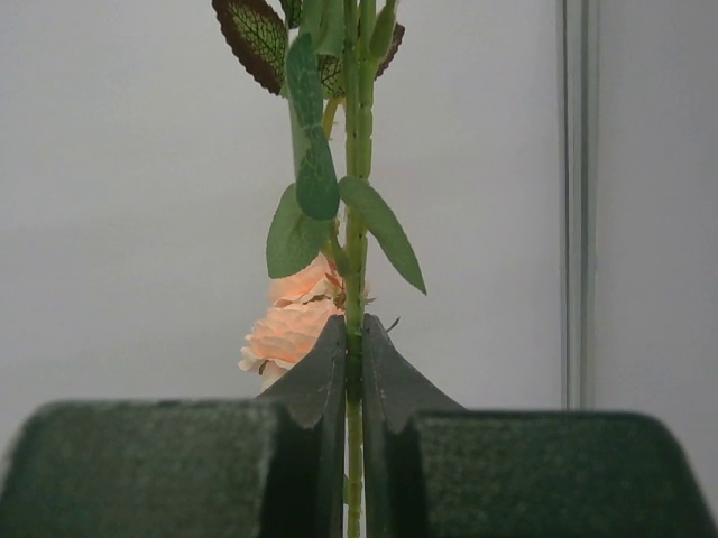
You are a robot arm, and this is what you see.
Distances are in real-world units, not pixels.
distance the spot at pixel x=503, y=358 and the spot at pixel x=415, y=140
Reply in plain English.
Best guess: 31.2 cm.
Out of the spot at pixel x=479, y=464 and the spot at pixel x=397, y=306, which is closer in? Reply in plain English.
The closer one is the spot at pixel x=479, y=464.
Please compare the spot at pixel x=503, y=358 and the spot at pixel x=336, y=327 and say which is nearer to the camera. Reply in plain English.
It's the spot at pixel x=336, y=327.
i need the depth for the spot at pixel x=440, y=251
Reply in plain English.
Its depth is about 54.4 cm.
